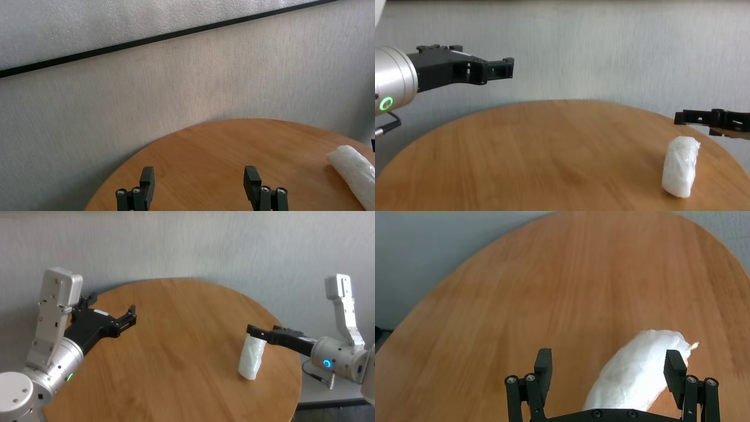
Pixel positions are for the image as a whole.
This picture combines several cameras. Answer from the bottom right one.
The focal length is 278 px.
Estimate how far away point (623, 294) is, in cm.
32.8
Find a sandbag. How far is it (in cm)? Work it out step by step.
Pixel: (639, 377)
Endpoints: (616, 353), (660, 393)
Apparent size = √((660 - 616)² + (393 - 353)²) = 59 px
Actual size ≈ 4.7 cm
Depth = focal length × actual size / apparent size = 278 × 4.7 / 59 = 22.1 cm
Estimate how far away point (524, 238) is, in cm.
52.8
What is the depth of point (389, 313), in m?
1.649
